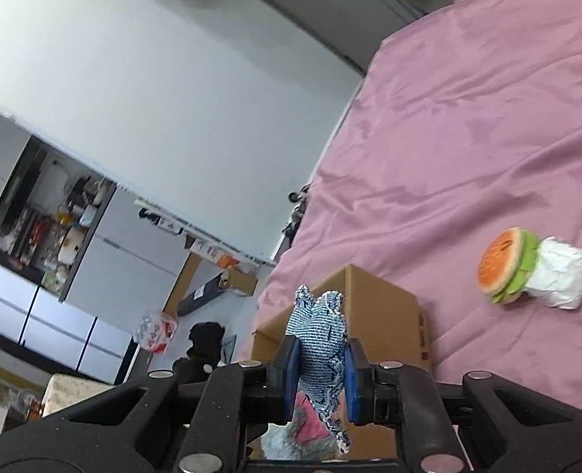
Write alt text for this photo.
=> A black gripper holds a grey and white rope-like item over an open cardboard box beside a pink sheet.
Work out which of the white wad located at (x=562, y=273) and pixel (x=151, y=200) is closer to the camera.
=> The white wad located at (x=562, y=273).
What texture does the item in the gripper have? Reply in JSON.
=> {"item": "grey and white rope-like item", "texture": "twisted or braided strands"}
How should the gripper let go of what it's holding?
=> Keep it above the open cardboard box and open the jaws gently so that it drops inside.
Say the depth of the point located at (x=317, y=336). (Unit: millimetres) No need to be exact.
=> 136 millimeters.
